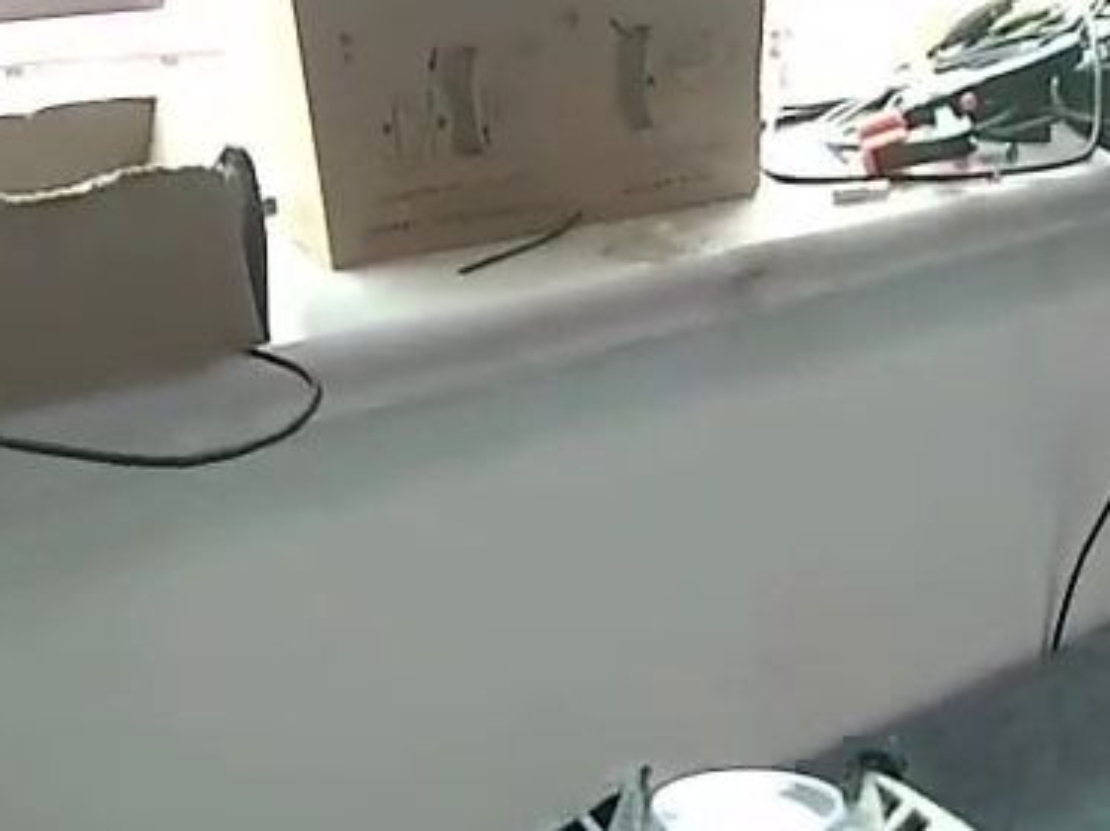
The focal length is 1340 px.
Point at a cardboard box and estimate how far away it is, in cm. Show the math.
Position in the image: (494, 69)
Edge pixels: (268, 86), (758, 86)
Span in pixels = 758 - 268 = 490 px
True span ~ 17.8 cm
Distance from the camera = focal length * true span / span in pixels = 1340 * 17.8 / 490 = 48.7 cm
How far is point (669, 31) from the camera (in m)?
0.483
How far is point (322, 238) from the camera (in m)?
0.456
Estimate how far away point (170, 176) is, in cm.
32.7
